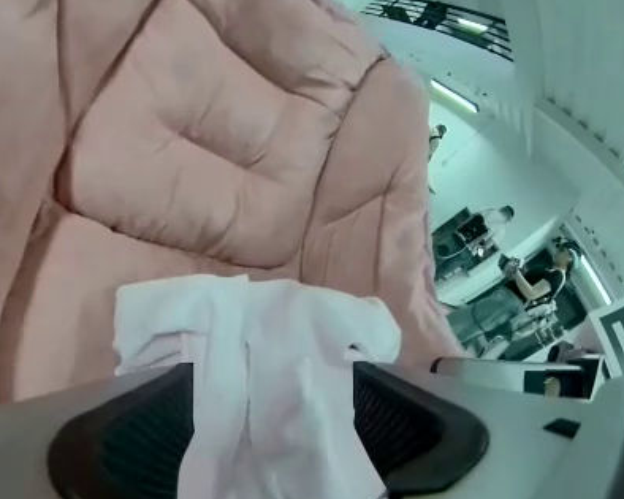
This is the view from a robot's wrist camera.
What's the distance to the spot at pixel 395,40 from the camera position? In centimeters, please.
That's 335.6 cm.
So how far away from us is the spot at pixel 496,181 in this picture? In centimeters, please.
It's roughly 295.2 cm from the lens.
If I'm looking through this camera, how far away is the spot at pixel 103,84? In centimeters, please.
It's 16.0 cm away.
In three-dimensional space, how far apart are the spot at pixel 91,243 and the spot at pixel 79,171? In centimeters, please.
Looks like 7.3 cm.
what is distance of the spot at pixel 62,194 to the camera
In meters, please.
Looks like 0.158 m.
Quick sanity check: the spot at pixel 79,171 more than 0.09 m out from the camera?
yes
